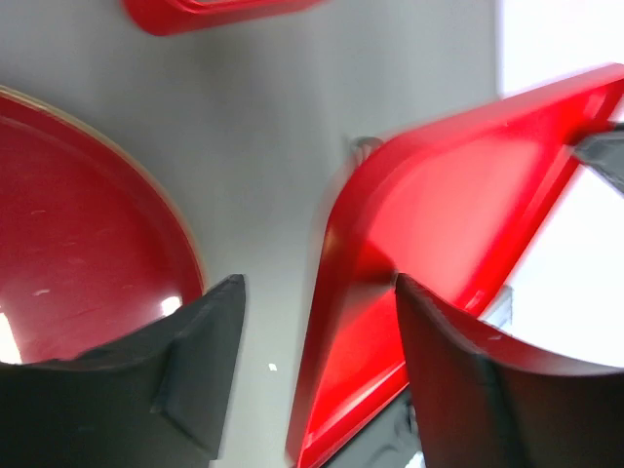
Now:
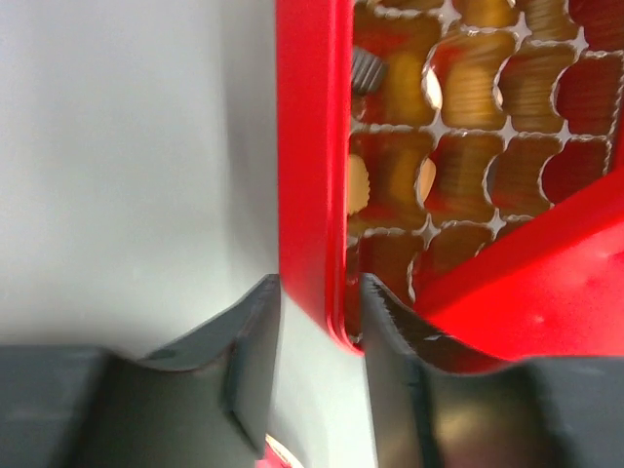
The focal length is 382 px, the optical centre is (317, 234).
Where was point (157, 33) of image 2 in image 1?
out of view
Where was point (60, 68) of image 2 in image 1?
out of view
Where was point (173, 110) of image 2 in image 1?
out of view
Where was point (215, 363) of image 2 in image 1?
on the gripper
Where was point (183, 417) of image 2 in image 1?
on the gripper
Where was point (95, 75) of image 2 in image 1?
out of view
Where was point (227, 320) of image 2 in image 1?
on the gripper
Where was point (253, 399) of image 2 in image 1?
on the gripper
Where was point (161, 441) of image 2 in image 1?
on the gripper
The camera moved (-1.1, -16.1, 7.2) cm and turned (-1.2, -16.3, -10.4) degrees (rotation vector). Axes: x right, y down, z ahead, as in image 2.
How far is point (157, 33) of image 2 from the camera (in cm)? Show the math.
Same point in image 1: out of view, so can't triangulate
Estimated depth: about 14.7 cm
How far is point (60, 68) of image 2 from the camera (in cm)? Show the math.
Same point in image 1: out of view, so can't triangulate
Estimated depth: about 13.6 cm
